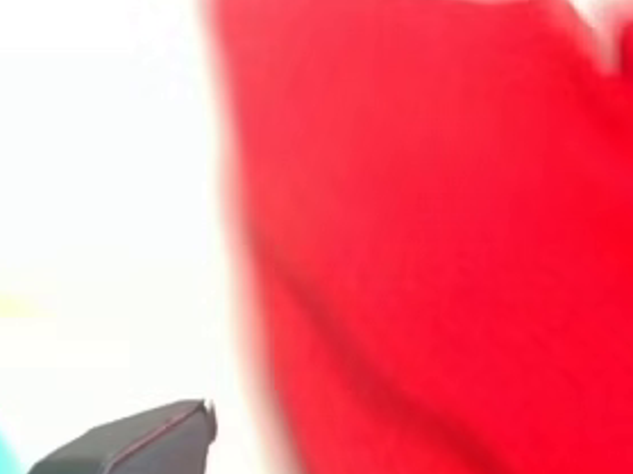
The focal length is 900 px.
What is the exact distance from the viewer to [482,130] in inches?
10.52

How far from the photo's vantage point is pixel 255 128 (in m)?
0.26

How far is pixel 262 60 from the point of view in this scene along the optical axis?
0.28 metres

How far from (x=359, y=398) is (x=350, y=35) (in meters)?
0.13

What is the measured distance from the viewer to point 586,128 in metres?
0.27

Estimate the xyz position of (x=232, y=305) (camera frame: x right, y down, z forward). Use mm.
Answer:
(-20, 17, 222)

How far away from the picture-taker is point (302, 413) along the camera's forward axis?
203 millimetres

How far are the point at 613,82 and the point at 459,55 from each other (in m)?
0.05

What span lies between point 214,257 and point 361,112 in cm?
6.9

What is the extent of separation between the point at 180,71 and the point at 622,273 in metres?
0.14

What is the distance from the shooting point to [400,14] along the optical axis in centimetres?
29.9

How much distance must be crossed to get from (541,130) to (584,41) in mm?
47

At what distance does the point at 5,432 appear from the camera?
0.19m

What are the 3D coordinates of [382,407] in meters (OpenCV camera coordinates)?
(0.015, 0.039, 0.203)

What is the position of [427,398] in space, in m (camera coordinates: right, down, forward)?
(0.026, 0.037, 0.203)

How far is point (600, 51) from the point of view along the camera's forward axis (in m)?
0.29

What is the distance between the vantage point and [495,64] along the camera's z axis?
0.29 m
